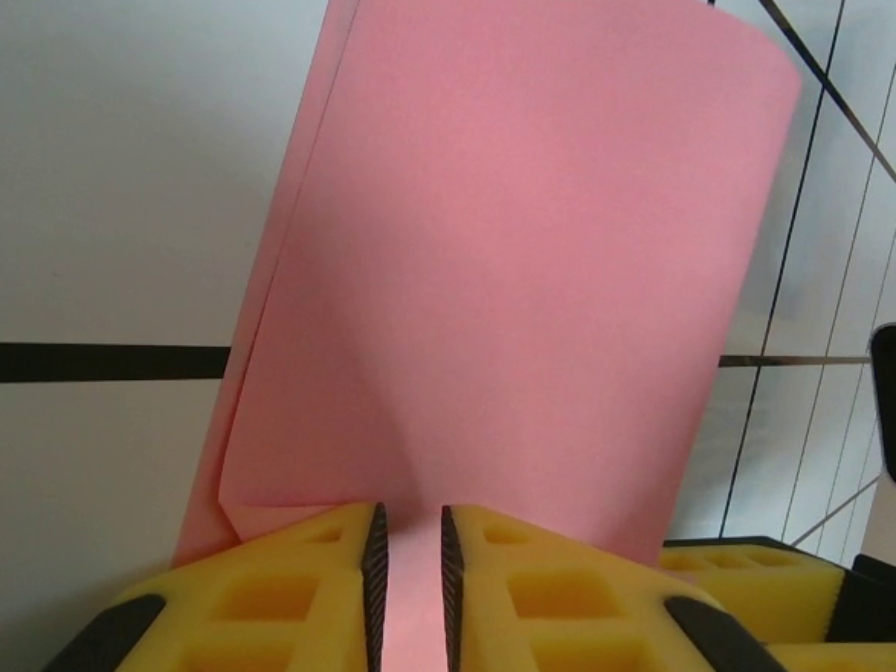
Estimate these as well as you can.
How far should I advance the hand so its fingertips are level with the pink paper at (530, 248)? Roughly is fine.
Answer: Roughly 0.03 m.
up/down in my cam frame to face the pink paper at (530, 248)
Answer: Up.
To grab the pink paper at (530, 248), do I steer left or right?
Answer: Right.
